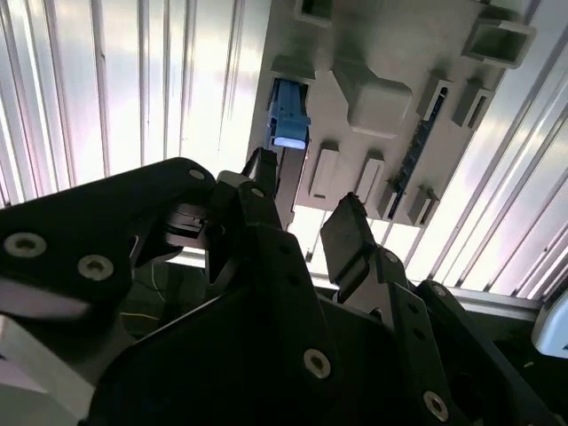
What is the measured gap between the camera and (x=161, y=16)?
29.9cm

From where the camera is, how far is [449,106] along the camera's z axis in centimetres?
32.5

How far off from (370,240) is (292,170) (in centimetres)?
8.5

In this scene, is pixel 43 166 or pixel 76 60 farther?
pixel 43 166

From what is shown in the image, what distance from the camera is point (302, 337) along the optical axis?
67mm

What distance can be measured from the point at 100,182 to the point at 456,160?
35.7 cm

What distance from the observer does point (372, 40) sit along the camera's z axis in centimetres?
29.9

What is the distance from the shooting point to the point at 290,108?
21.9 cm

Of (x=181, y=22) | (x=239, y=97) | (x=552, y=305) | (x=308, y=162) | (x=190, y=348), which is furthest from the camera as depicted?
(x=552, y=305)

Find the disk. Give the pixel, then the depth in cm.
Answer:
(288, 116), 20.0 cm

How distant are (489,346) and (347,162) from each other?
274 mm

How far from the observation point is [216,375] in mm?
62

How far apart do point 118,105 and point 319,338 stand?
1.134 ft

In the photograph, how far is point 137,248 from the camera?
8.8cm

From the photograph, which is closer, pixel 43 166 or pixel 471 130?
pixel 471 130

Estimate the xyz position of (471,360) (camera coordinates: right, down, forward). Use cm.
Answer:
(5.1, 4.0, 9.4)

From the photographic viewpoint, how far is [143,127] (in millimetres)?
354

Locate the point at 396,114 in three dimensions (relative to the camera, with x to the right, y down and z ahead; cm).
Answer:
(6.3, -5.3, 19.3)
